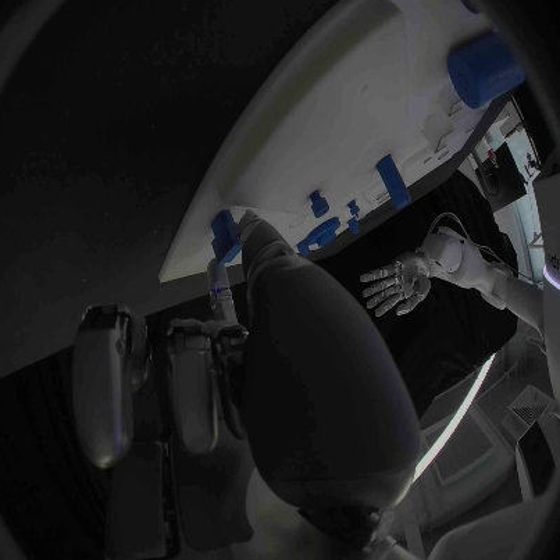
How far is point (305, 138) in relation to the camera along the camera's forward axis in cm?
8.3

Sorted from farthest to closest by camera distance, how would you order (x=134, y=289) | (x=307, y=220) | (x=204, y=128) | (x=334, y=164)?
(x=307, y=220), (x=134, y=289), (x=334, y=164), (x=204, y=128)

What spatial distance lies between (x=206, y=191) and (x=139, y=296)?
0.472ft

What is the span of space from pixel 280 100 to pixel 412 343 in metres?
1.27

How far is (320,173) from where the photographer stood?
11.9 centimetres

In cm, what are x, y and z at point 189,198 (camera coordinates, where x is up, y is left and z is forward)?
(4.3, 5.6, 10.6)

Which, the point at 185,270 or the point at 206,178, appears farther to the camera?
the point at 185,270

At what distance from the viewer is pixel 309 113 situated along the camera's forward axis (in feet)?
0.23

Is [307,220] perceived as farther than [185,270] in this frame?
Yes

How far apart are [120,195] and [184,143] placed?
3.9cm

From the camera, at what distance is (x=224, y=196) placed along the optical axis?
3.70 inches

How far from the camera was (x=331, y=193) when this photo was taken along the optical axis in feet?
0.53

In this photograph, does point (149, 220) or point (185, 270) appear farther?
point (185, 270)

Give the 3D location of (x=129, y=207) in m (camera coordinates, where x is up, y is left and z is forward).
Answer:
(0.034, 0.082, 0.081)

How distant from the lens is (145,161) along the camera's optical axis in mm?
67

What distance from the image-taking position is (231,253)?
127mm

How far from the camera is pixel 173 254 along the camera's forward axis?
0.14 metres

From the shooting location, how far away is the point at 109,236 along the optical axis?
0.08m

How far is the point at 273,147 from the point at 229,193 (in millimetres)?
29

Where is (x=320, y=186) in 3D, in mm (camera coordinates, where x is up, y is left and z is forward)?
(59, -32, 139)

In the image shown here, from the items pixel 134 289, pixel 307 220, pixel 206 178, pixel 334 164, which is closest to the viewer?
pixel 206 178

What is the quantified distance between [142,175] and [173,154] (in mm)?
17

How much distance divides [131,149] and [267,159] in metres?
0.06
